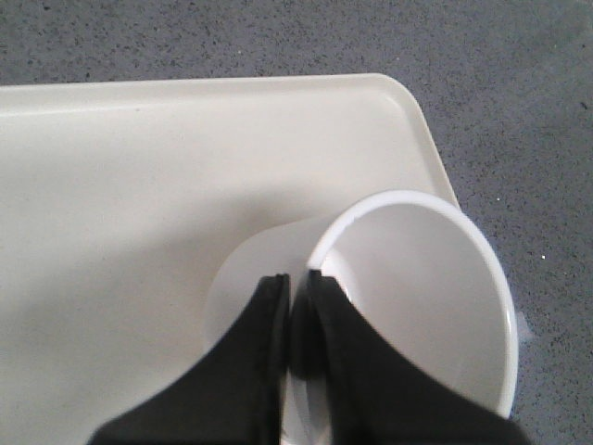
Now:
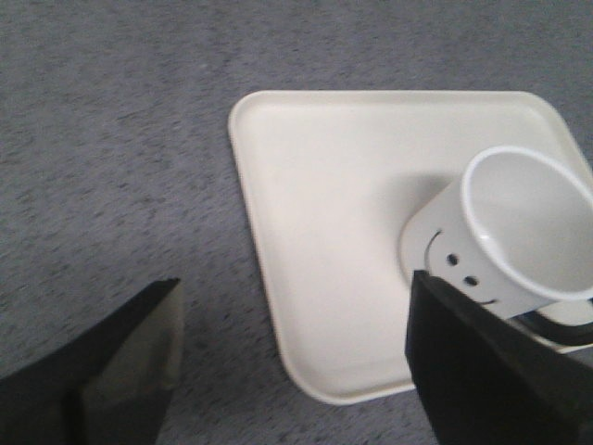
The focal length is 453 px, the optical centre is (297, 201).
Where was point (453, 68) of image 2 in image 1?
[295, 37]
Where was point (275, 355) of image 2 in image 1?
out of view
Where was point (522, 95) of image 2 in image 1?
[377, 79]
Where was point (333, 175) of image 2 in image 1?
[101, 221]
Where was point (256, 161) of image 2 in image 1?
out of view
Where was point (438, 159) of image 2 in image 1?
[268, 177]
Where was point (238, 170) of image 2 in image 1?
out of view
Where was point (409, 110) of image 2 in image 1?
[229, 105]
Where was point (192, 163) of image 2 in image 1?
out of view
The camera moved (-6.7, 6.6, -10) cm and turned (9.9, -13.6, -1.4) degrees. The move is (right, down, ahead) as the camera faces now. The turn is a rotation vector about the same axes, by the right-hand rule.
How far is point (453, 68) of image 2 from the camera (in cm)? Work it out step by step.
In image 1: (295, 37)
Lens distortion: small
Corrected for the turn = (295, 37) rotated by (-9.9, 13.6, 1.4) degrees = (405, 119)
Parallax in y = 119 - 68 = 51 px
Pixels from centre = 119 - 201 = -82 px
Depth = (focal length × move down - pixels from centre × move ahead) / parallax = (453 × 6.6 - (-82) × (-10)) / 51 = (2989.8 - 820) / 51 = 2169.8 / 51 = 42.5 cm
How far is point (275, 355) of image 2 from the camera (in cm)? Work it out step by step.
In image 1: out of view, so can't triangulate
Estimated depth ≈ 26.6 cm
